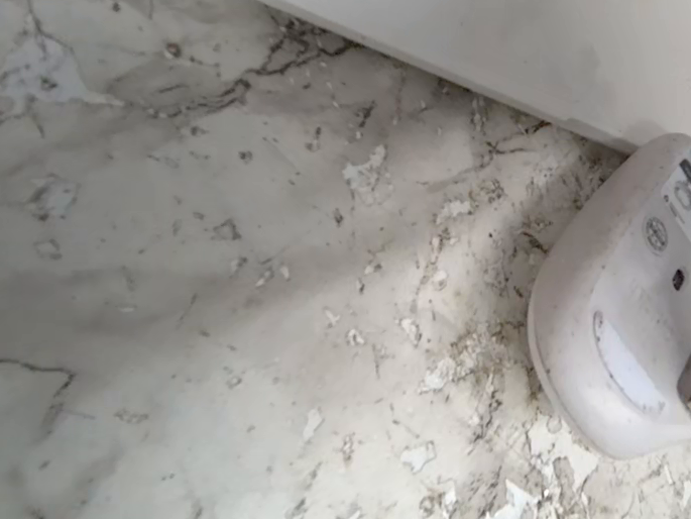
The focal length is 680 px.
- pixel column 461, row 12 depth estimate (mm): 189
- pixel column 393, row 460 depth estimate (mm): 177
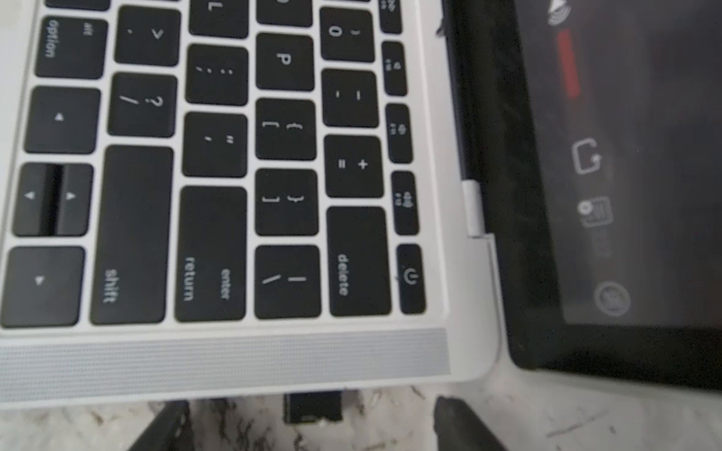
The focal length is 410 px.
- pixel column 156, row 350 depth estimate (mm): 92
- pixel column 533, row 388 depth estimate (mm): 123
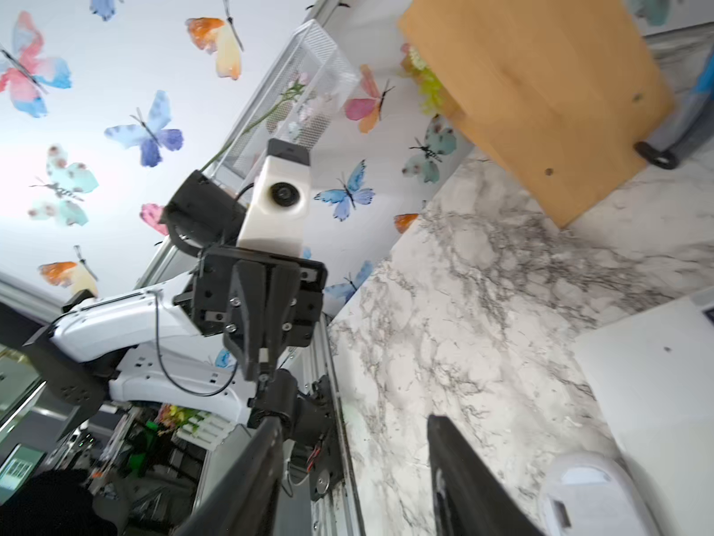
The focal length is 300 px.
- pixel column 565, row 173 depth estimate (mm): 358
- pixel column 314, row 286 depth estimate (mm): 244
